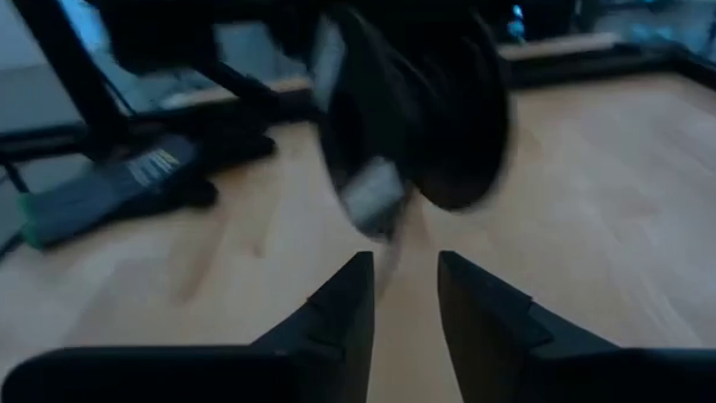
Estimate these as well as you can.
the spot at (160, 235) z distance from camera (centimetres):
35
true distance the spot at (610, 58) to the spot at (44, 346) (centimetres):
64
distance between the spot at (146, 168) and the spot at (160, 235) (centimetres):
10
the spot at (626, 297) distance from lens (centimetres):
23
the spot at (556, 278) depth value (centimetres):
24
